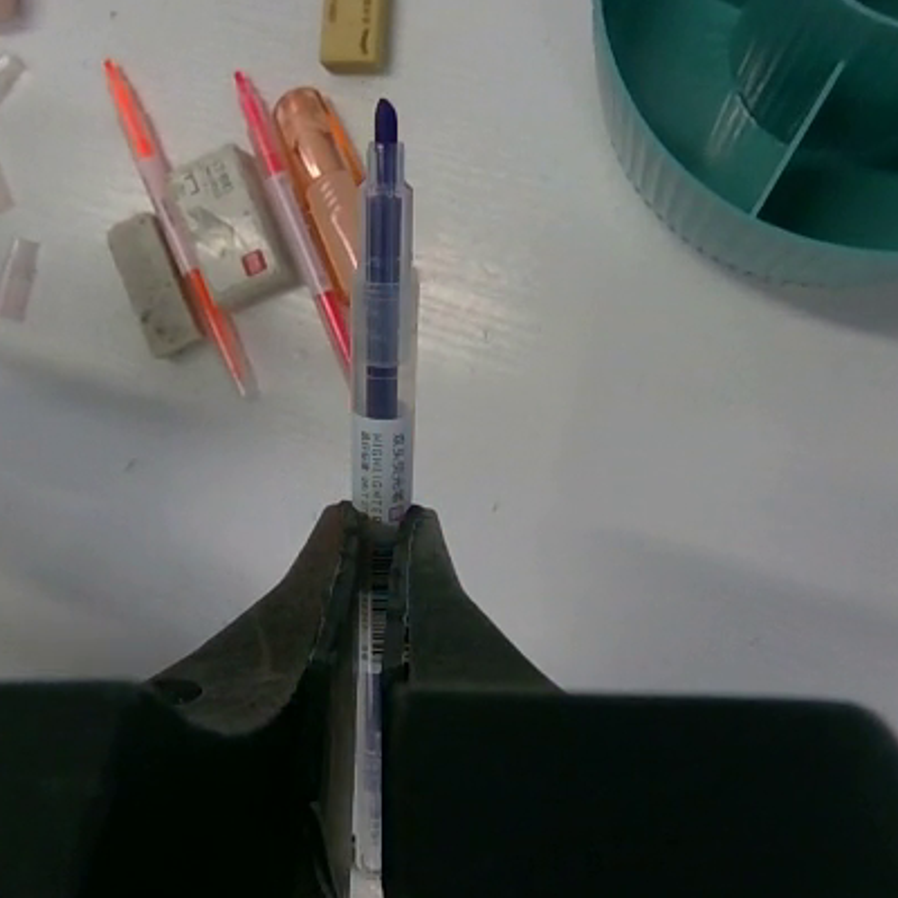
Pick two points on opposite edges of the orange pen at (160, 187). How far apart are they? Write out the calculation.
Real size: about 14.4 cm
Opposite edges: (109, 59), (245, 396)
Size in the image = sqrt((245 - 109)^2 + (396 - 59)^2) = 363 px
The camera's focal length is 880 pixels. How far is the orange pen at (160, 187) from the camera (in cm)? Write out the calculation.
Depth = focal length * real size / size in the image = 880 * 14.4 / 363 = 34.9 cm
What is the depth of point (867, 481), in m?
0.294
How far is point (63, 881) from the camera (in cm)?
3.1
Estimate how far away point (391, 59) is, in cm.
32.4
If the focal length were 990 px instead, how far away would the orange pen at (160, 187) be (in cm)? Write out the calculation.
Depth = focal length * real size / size in the image = 990 * 14.4 / 363 = 39.3 cm
